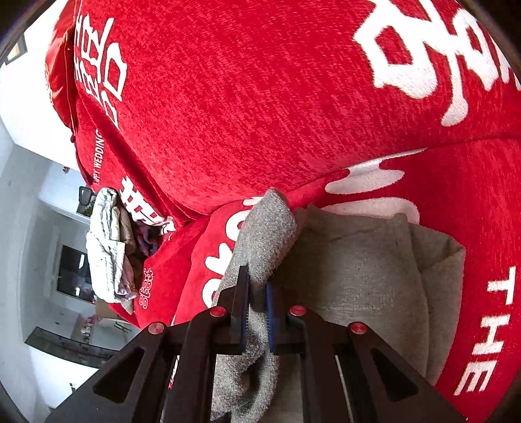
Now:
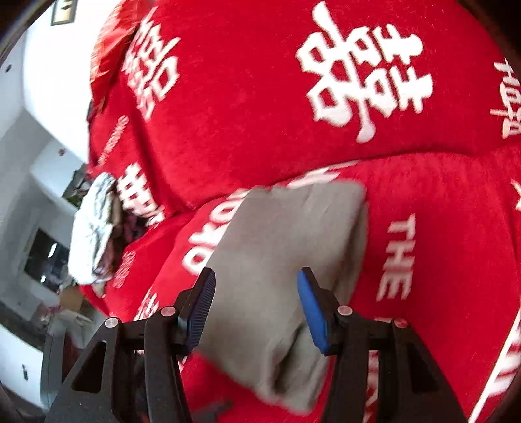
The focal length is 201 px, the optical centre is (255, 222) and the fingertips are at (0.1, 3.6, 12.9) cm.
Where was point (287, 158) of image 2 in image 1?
[323, 152]
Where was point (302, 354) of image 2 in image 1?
out of view
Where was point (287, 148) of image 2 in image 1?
[323, 139]
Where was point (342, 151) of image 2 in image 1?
[414, 139]
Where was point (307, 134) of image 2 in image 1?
[359, 114]
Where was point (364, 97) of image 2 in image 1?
[456, 52]
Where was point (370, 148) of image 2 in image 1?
[452, 135]
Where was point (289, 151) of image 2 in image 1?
[328, 142]
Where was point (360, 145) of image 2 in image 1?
[444, 130]
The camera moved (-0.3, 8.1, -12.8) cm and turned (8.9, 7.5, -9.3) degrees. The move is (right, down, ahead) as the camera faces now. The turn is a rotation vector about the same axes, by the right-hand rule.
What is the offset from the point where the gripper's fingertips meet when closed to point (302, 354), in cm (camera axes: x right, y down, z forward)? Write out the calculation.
Same point in image 1: out of view, so can't triangulate
Depth by eye ≈ 15.2 cm
Right of the camera ≈ 4.3 cm
Down from the camera ≈ 12.2 cm
Offset = (right, down, depth) − fingertips = (4.3, 12.2, 15.2) − (0.1, 3.6, 12.9) = (4.2, 8.6, 2.3) cm
Between the fingers? no
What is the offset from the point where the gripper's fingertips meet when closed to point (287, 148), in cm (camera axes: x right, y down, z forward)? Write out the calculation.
Same point in image 1: (323, 139)
Lens distortion: large, but it mostly cancels out here
Corrected for the turn = (323, 139) rotated by (-8.9, -7.5, 9.3) degrees = (301, 185)
Shift in y = 185 − 148 = 37 px
Pixels from centre = 185 − 222 = -37 px
Depth = (focal length × move down − pixels from centre × move ahead) / shift = (201 × 8.1 − (-37) × (-12.8)) / 37 = (1628.1 − 473.6) / 37 = 1154.5 / 37 = 31.2 cm
Right of the camera ≈ 5.2 cm
Down from the camera ≈ -12.0 cm
Offset = (right, down, depth) − fingertips = (5.2, -12.0, 31.2) − (0.1, 3.6, 12.9) = (5.1, -15.6, 18.3) cm
Between the fingers? no
